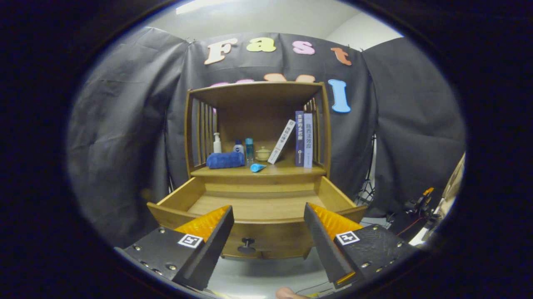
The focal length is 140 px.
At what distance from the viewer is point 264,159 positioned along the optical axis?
2.364ft

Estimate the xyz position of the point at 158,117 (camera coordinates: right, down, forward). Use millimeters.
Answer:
(-739, -294, 648)

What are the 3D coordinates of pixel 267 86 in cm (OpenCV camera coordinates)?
(-0.8, -31.7, 47.5)

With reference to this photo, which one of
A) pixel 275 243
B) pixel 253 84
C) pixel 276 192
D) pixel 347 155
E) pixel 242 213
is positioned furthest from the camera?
pixel 347 155

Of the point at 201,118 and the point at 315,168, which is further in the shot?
the point at 201,118

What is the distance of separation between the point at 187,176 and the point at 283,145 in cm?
68.5

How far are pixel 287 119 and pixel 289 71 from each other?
1.453ft

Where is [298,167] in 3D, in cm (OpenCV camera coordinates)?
(12.0, 6.1, 56.9)

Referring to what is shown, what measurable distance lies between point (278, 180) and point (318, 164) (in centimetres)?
19.2

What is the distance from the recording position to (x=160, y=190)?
25.58 inches

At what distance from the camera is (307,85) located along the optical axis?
459 millimetres

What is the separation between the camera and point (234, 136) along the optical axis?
0.816 m

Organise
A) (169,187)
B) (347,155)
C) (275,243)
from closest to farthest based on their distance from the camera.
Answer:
(275,243)
(169,187)
(347,155)

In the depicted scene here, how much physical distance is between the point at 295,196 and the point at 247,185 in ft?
0.695

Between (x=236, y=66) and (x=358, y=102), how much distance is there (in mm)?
980

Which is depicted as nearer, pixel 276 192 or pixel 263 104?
pixel 276 192

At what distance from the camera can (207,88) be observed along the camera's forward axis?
454 mm

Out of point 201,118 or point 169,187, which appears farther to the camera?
point 169,187

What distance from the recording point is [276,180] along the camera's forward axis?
56.5 cm

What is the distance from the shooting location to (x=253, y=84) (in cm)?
45.4

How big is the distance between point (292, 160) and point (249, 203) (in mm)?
377

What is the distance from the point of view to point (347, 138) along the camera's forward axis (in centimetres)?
84.9

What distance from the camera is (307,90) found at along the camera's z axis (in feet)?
1.712
